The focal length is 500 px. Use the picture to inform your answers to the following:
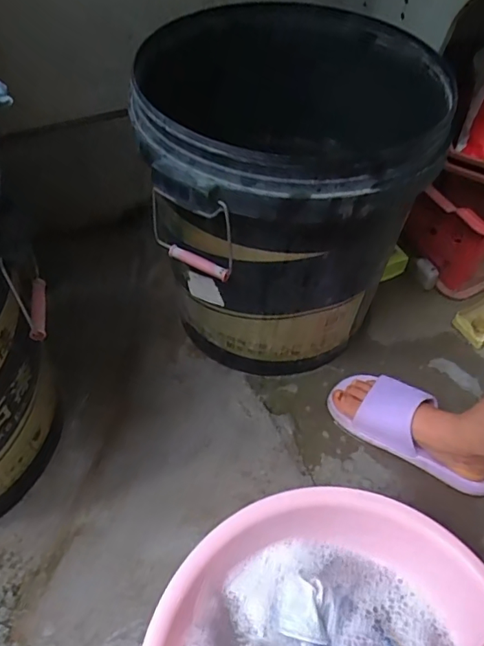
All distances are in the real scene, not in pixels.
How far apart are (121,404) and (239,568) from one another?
1.040 ft

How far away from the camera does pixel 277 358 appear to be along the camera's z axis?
2.425 ft

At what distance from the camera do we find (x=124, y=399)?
2.541 feet

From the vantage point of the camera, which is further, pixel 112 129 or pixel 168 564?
pixel 112 129

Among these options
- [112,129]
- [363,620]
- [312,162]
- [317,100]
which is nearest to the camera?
[312,162]

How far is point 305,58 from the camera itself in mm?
701

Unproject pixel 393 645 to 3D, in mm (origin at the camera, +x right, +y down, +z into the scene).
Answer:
(160, 340, 526)

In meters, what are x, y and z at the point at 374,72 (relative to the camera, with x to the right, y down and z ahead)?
(0.181, -0.341, 0.674)

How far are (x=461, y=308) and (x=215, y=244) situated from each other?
0.518 metres

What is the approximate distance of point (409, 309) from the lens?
34.30 inches

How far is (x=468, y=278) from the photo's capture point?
34.18 inches

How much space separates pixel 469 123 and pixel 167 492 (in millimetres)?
763

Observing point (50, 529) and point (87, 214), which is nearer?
point (50, 529)

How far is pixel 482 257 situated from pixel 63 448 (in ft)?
2.397

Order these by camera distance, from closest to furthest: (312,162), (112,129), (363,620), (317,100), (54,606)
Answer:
1. (312,162)
2. (363,620)
3. (54,606)
4. (317,100)
5. (112,129)

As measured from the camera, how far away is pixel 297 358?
743mm

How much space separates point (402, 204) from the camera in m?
0.530

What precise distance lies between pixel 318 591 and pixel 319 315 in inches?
12.76

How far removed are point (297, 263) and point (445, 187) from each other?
14.74 inches

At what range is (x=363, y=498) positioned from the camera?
54.8cm

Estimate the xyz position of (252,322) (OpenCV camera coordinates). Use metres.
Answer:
(0.014, -0.001, 0.671)

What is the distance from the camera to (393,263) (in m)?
0.891

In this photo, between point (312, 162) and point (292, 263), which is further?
point (292, 263)
